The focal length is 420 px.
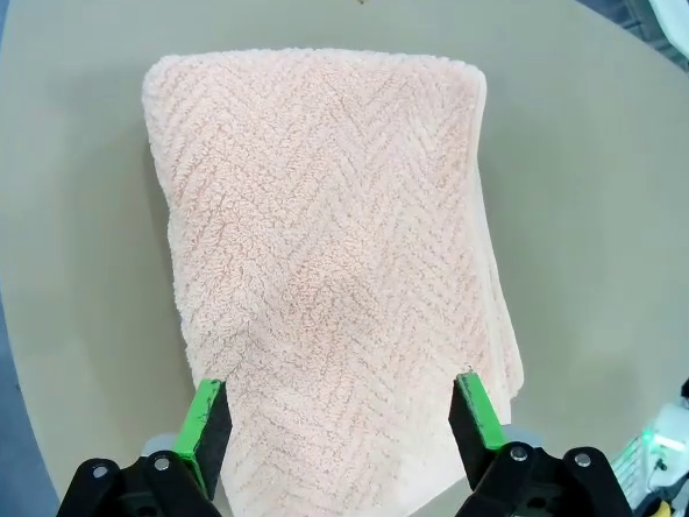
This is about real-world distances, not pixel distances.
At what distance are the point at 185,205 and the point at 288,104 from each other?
6.8 cm

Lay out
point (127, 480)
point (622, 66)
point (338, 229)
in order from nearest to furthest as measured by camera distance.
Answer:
point (127, 480)
point (338, 229)
point (622, 66)

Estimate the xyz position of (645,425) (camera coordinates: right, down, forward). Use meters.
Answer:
(0.417, 0.227, 0.447)

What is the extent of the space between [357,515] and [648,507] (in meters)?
0.99

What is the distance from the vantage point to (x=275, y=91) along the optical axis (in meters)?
0.19

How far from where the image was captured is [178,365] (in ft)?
0.72

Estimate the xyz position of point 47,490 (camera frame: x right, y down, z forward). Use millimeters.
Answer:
(-811, 624, 817)

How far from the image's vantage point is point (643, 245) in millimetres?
450

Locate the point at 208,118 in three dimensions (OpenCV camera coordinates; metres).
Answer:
(-0.062, -0.065, 0.180)

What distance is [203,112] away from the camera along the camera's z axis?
180mm

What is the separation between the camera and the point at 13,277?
18.0 centimetres

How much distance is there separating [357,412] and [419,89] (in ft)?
0.58

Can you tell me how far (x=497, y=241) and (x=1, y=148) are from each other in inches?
13.93

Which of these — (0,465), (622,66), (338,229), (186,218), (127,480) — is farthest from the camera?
(0,465)

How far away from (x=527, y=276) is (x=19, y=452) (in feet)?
4.04

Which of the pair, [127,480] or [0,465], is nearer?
[127,480]

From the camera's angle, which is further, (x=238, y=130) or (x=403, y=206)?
(x=403, y=206)

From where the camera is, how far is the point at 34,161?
18.8 centimetres

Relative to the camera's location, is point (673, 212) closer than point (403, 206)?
No

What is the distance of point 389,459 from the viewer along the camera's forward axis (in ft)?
0.70

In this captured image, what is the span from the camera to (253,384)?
19.1 centimetres

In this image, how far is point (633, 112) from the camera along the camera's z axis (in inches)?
18.76

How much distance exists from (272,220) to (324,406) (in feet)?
0.31
